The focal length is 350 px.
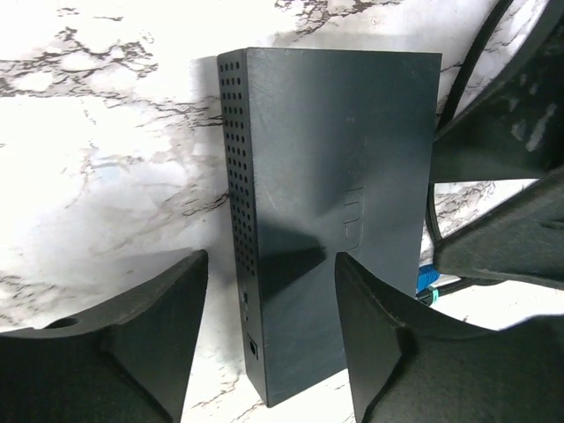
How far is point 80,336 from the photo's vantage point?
0.196 ft

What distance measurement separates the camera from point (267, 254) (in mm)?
139

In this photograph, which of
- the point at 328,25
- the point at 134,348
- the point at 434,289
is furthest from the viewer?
the point at 434,289

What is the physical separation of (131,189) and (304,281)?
0.080m

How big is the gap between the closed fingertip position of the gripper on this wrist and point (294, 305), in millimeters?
24

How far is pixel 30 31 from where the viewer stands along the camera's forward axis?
0.337ft

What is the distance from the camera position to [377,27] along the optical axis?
16.5cm

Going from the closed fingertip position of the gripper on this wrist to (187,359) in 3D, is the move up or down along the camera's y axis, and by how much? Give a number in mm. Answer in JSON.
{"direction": "down", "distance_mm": 32}

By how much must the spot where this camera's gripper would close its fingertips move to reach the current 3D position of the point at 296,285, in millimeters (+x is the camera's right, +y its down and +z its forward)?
(12, 12, 2)

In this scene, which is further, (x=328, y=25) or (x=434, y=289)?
(x=434, y=289)

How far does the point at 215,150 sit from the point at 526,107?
0.497 ft

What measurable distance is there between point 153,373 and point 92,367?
32 millimetres

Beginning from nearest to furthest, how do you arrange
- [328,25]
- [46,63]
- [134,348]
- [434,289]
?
1. [134,348]
2. [46,63]
3. [328,25]
4. [434,289]

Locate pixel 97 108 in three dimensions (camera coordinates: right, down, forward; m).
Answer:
(-0.064, -0.036, 0.116)

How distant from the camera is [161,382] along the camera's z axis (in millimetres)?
97

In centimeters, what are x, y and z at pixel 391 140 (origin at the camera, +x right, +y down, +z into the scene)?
(4.8, -3.4, 15.6)

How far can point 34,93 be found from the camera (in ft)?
0.351

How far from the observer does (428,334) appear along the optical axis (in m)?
0.063

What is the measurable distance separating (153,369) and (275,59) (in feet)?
0.337

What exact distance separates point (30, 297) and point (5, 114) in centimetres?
6.3

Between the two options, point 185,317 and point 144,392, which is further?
point 185,317

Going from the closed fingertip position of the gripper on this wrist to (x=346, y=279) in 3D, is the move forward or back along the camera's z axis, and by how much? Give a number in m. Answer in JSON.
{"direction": "back", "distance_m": 0.027}

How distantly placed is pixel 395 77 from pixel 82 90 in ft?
0.394

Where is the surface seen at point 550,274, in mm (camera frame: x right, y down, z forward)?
(92, 20, 119)

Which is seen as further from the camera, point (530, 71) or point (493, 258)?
point (530, 71)

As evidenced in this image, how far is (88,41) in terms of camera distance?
11.0 cm

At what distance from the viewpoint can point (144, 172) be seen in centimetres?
13.0
